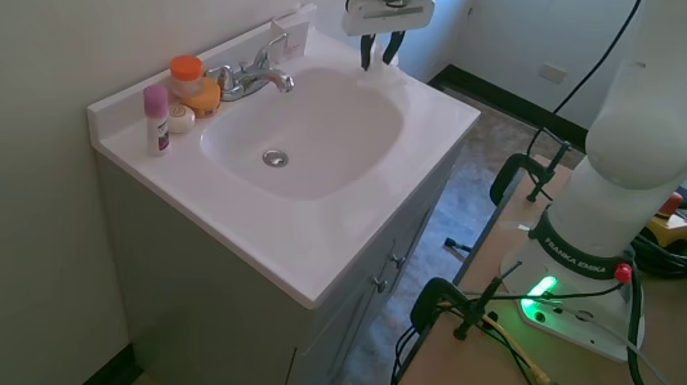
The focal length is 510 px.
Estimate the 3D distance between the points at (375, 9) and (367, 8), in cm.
1.9
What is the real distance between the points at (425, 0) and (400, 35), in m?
0.092
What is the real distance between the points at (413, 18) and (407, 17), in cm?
1.4
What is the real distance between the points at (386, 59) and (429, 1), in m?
0.158
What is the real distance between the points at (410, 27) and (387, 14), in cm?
7.3
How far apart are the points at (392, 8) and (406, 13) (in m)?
0.054
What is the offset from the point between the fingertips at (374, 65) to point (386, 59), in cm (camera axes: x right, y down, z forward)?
2.5, -1.1, -0.3
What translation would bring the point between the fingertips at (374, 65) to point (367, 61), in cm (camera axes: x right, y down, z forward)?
-1.9, -0.2, -3.2
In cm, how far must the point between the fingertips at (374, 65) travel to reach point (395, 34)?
8.6
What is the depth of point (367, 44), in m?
1.068
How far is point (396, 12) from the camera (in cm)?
102.9
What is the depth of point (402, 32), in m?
1.080
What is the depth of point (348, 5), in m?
0.989
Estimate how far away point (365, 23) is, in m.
1.017
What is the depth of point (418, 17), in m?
1.056
